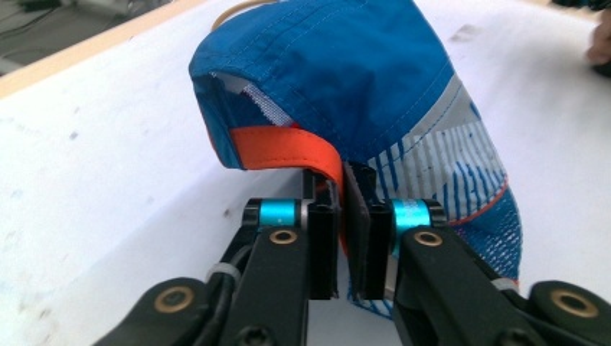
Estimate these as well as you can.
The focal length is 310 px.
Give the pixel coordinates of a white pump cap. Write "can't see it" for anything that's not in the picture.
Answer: can't see it
Estimate depth: the point at [420, 72]. (Unit: centimetres) Tell me briefly.
Answer: Close to 14.3 cm.
Estimate how far from the lens the cap at [360, 80] is. (Unit: centimetres) Answer in a sentence. Write "can't see it" for anything that's not in the picture.
Answer: The depth is 13.5 cm.
I need to know if the point at [48, 121] is closer than 40 cm to the camera.
Answer: Yes
